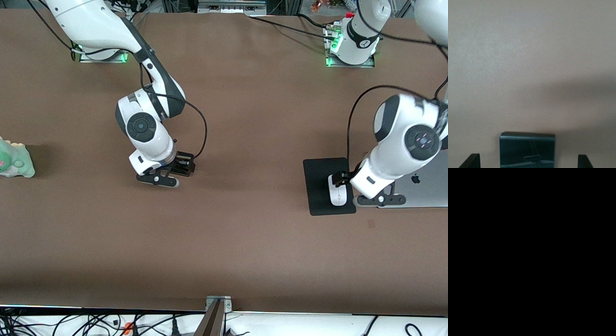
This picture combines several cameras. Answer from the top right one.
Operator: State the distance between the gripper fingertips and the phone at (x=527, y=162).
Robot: About 2.3 in from the phone at (x=527, y=162).
